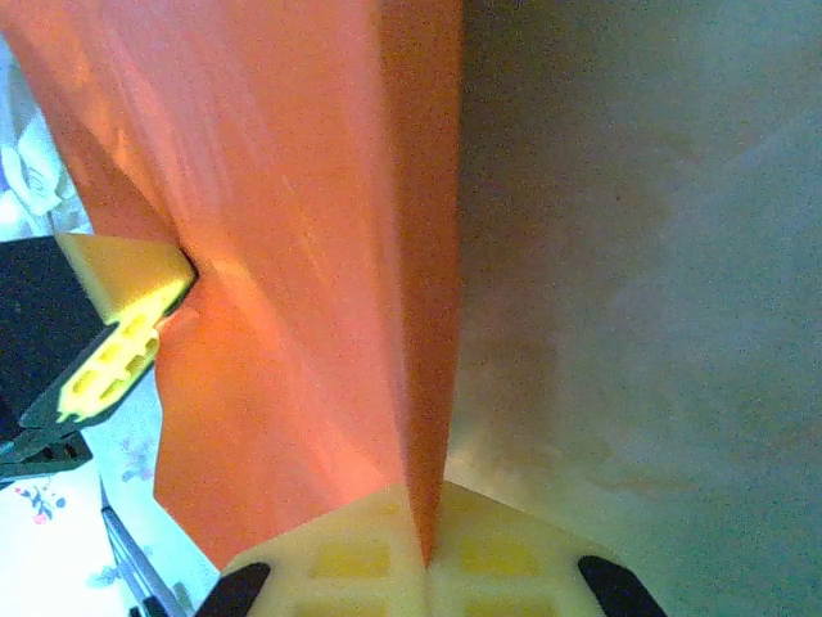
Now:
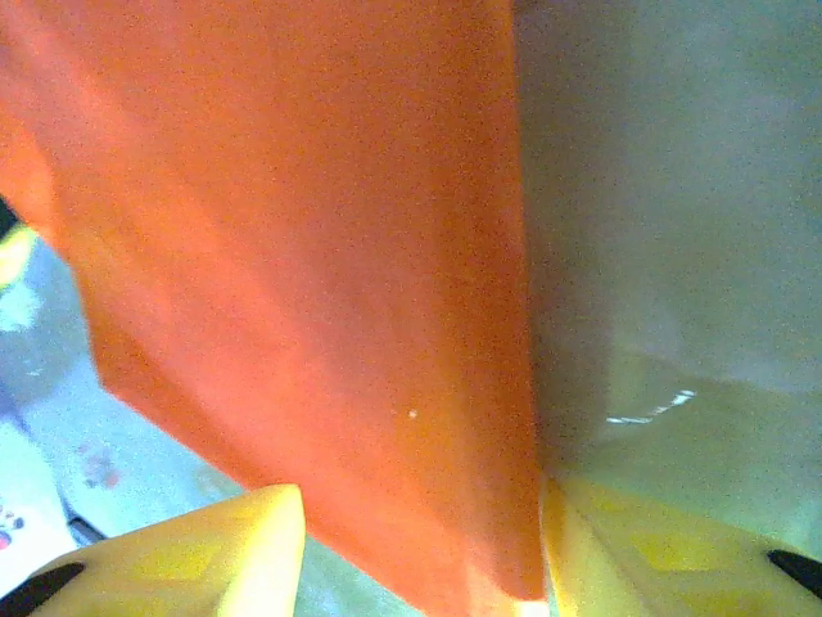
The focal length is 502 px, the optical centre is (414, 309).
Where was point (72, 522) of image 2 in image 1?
[105, 509]
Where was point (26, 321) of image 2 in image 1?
hidden
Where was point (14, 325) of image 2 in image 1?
hidden
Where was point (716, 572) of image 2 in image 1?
on the gripper
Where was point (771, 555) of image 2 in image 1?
on the gripper
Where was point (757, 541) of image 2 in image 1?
on the gripper
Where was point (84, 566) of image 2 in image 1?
on the gripper
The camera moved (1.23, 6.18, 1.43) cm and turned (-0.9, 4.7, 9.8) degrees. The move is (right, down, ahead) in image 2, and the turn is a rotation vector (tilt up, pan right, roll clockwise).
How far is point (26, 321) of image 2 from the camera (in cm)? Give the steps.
Same point in image 1: hidden, so can't triangulate
Depth ≈ 33.2 cm
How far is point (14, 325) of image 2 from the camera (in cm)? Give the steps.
Same point in image 1: hidden, so can't triangulate
Depth ≈ 36.4 cm
